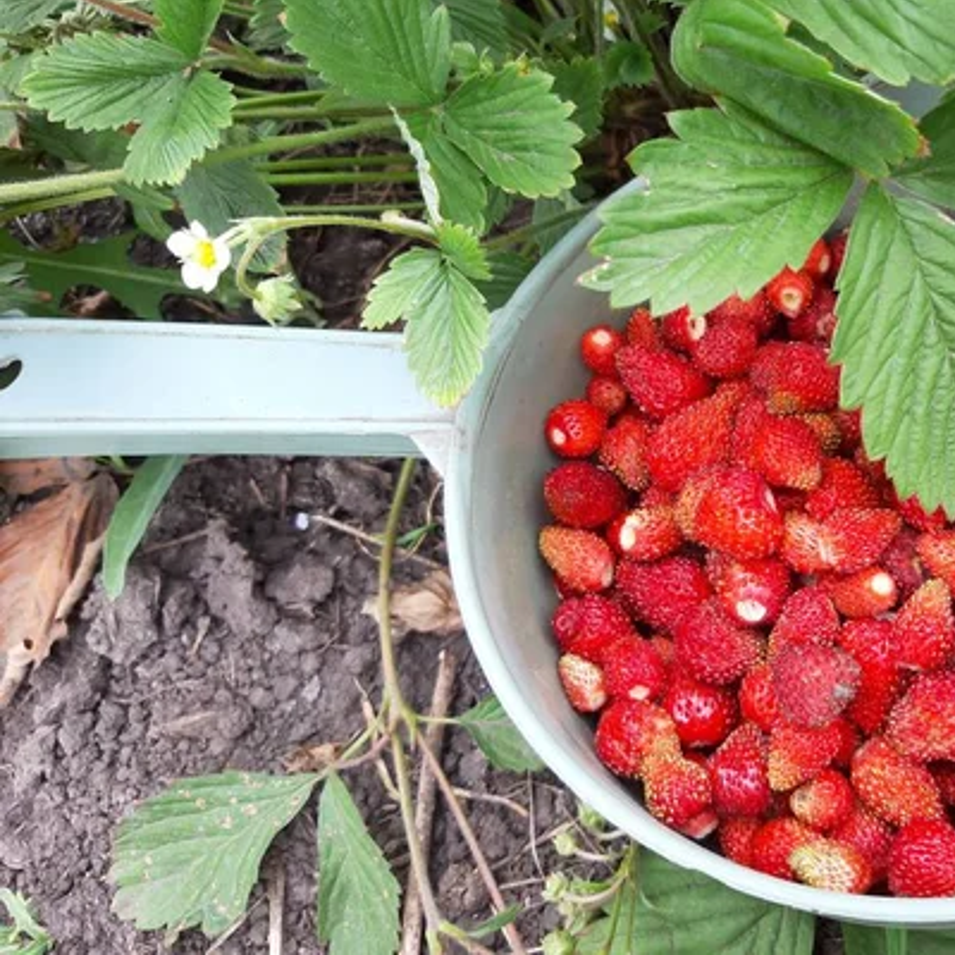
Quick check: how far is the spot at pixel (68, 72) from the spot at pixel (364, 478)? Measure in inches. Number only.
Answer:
5.0
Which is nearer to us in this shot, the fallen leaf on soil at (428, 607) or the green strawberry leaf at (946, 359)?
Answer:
green strawberry leaf
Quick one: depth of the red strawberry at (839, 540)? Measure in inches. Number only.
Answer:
13.2
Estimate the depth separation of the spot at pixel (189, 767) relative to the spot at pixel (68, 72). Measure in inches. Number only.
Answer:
3.4
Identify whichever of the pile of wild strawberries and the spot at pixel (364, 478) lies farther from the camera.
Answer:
spot at pixel (364, 478)
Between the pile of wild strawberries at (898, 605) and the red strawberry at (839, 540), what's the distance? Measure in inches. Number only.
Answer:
0.6
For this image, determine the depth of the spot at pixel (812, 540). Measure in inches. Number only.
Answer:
13.3
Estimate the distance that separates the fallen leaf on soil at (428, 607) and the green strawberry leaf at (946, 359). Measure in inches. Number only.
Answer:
5.8
